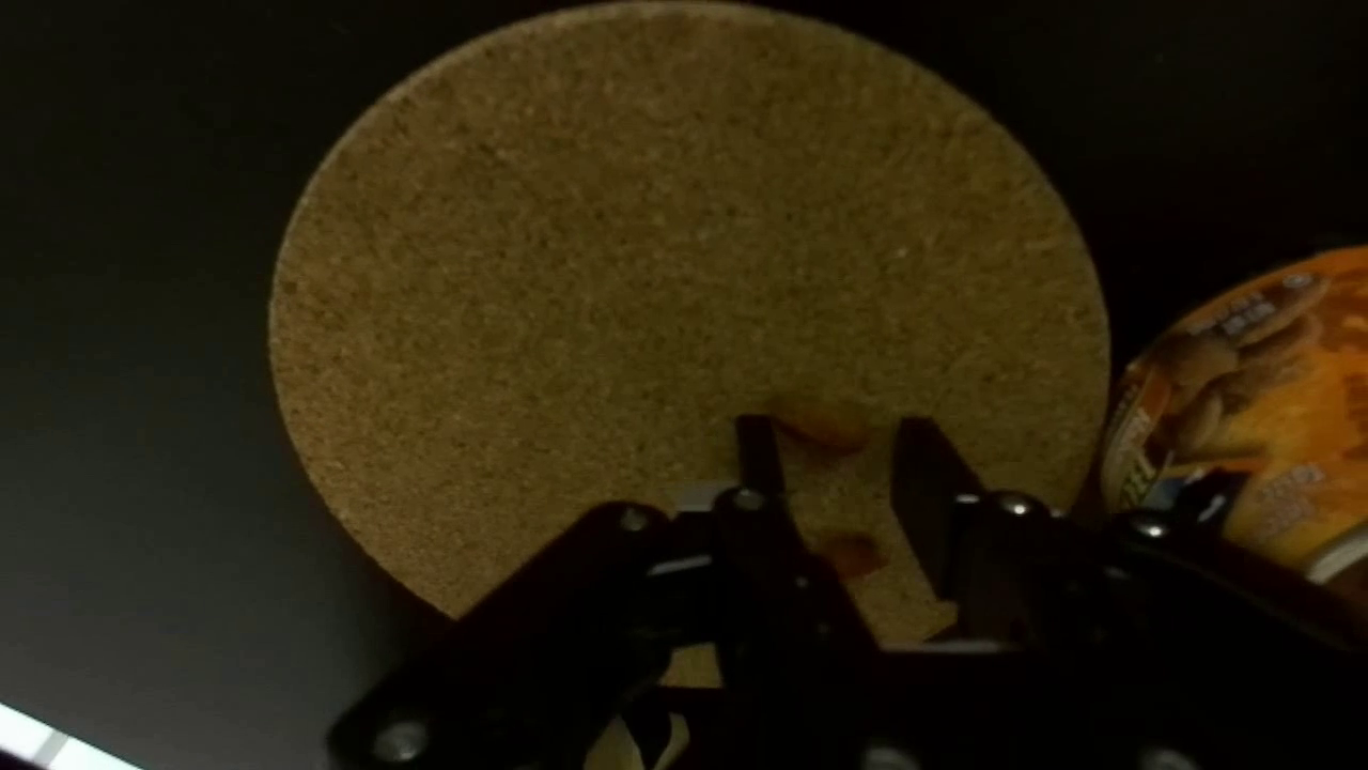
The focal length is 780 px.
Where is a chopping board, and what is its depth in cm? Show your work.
Pixel: (599, 267)
Edge pixels: (270, 356), (1067, 213)
Size in pixels = sqrt((1067 - 270)**2 + (356 - 213)**2) = 810 px
Actual size ~ 15.9 cm
Depth = focal length * actual size / size in pixels = 780 * 15.9 / 810 = 15.3 cm
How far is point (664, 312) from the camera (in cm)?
15.4
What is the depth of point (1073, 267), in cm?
14.3
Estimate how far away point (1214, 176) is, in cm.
14.0
